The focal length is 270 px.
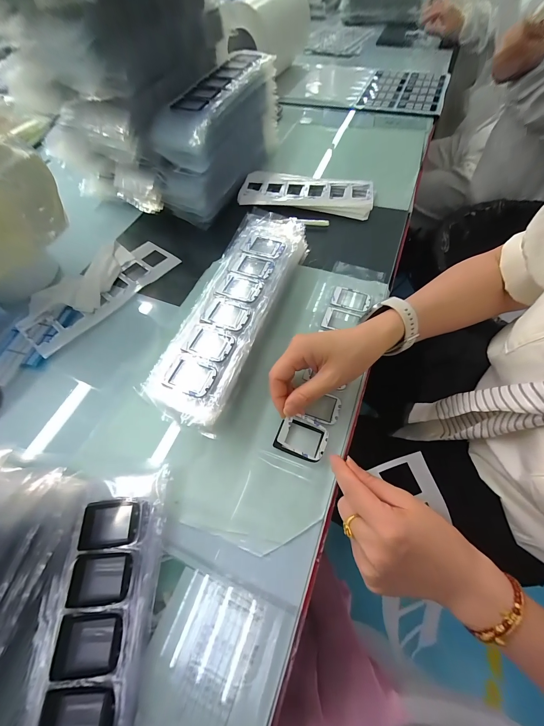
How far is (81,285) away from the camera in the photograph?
1.354 ft

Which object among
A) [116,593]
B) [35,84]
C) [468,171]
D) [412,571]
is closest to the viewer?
[412,571]

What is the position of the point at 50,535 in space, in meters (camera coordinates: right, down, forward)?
(-0.196, 0.152, 0.241)

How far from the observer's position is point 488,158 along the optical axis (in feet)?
2.643

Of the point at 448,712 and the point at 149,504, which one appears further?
the point at 448,712

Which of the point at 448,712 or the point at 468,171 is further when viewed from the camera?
the point at 468,171

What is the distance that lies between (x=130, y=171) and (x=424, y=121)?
2.304 ft

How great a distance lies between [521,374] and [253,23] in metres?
1.102

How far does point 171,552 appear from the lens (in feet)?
0.831

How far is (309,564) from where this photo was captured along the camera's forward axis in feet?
0.800

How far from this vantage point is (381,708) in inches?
12.71

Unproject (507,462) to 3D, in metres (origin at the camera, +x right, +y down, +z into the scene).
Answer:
(0.212, 0.090, 0.246)

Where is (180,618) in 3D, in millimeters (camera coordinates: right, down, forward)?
(-77, 214, 229)

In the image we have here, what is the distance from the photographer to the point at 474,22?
97.7 cm

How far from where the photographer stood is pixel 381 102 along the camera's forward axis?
2.358 ft

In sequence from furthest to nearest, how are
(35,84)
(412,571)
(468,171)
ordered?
(468,171) → (35,84) → (412,571)

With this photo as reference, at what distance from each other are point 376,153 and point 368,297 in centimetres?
61.9

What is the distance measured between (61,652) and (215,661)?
0.394ft

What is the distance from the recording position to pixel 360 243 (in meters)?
0.494

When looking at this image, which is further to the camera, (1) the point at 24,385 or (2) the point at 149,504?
(1) the point at 24,385

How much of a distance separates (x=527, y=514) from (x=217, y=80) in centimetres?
71.2

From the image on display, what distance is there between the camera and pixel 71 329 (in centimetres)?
38.4

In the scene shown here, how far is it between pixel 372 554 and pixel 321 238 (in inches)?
17.30
